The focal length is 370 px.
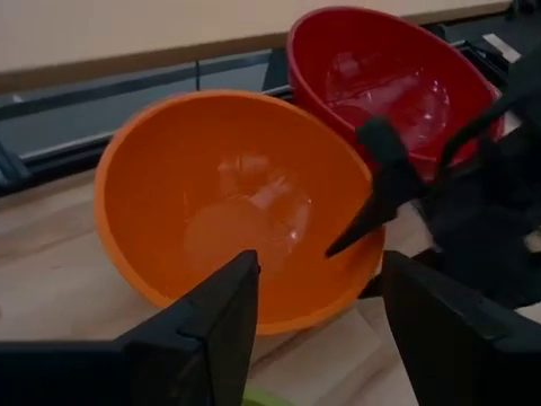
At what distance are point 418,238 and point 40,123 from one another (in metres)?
0.42

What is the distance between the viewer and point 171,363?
0.145 feet

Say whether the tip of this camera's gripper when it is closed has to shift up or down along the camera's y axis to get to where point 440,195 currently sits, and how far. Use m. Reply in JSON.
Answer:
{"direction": "up", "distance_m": 0.025}

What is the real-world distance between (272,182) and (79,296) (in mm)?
193

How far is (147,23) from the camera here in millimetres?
464

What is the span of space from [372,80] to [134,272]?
0.39 meters

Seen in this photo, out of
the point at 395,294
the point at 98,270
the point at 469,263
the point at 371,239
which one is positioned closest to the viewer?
the point at 395,294

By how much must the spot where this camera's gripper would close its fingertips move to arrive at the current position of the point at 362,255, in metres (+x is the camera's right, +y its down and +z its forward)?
(0.054, 0.021, 0.172)

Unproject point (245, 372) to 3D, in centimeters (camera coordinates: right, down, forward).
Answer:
(-0.6, 4.0, 8.6)

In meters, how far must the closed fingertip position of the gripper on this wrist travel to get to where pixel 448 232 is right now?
0.15

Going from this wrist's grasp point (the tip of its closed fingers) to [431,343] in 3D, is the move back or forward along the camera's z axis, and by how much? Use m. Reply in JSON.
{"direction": "back", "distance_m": 0.033}

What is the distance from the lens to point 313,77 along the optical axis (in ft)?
1.42

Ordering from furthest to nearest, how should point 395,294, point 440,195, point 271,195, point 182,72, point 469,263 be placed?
1. point 182,72
2. point 271,195
3. point 440,195
4. point 469,263
5. point 395,294

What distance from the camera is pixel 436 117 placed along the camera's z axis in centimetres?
46.0

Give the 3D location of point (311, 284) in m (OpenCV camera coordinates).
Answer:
(0.034, 0.066, 0.292)

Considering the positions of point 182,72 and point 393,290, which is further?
point 182,72

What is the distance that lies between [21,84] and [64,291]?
0.729ft

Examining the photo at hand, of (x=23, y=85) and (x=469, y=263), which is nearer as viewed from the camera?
(x=469, y=263)

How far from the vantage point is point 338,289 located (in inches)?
10.38

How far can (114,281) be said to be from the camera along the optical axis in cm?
31.8

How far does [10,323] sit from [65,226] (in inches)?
3.46

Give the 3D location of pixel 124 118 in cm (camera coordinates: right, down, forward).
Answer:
(-15.6, -9.0, 40.4)

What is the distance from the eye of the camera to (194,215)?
342mm

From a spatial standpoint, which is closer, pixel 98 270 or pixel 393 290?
pixel 393 290

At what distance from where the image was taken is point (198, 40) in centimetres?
47.1

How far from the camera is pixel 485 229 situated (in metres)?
0.20

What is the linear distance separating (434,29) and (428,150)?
42.3 centimetres
